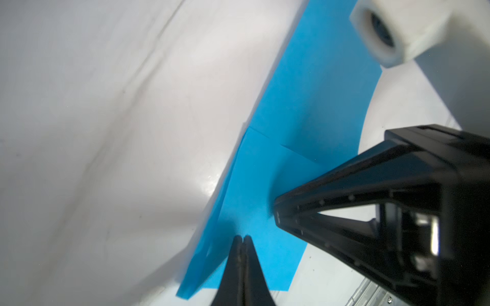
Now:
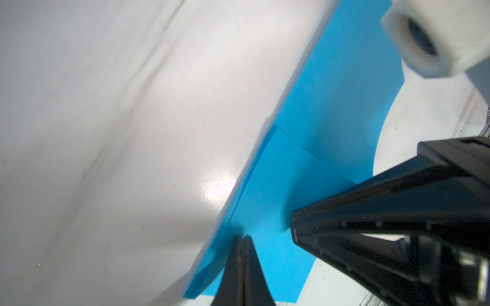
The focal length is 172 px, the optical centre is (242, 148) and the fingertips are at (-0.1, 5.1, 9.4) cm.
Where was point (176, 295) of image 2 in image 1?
[169, 275]
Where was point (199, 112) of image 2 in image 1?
[190, 112]
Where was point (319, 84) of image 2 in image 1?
[294, 84]
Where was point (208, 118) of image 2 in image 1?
[199, 117]
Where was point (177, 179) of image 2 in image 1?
[171, 173]
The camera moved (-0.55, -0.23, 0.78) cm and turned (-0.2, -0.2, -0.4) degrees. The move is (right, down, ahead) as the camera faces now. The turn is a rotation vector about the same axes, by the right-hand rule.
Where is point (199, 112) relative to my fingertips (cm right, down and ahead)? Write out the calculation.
Same point in image 1: (190, 112)
Lens distortion: small
Without the rotation = (190, 112) rotated by (0.2, 0.2, 0.4) degrees = (191, 111)
Parallax in x = 191 - 199 = -8 px, too small to triangulate
Depth by eye ~ 7.5 cm
Right of the camera = (x - centre x) * depth / focal length = (199 - 242) * 7.5 / 172 = -1.9 cm
Down from the camera = (y - centre y) * depth / focal length = (112 - 148) * 7.5 / 172 = -1.6 cm
From the fingertips = (right, down, depth) - fingertips = (-1.9, -1.6, 7.5) - (-0.1, 5.1, 9.4) = (-1.8, -6.7, -1.9) cm
If I closed now, would that point be between the fingertips? no
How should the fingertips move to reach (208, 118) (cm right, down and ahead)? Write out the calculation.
Same point in image 1: (199, 117)
Lens distortion: small
Without the rotation = (199, 117) rotated by (0.2, 0.2, 0.4) degrees = (200, 116)
Parallax in x = 200 - 208 = -8 px, too small to triangulate
Depth by eye ~ 7.7 cm
Right of the camera = (x - centre x) * depth / focal length = (208 - 242) * 7.7 / 172 = -1.5 cm
Down from the camera = (y - centre y) * depth / focal length = (118 - 148) * 7.7 / 172 = -1.3 cm
From the fingertips = (right, down, depth) - fingertips = (-1.5, -1.3, 7.7) - (-0.1, 5.1, 9.4) = (-1.4, -6.4, -1.7) cm
If I closed now, would that point be between the fingertips? no
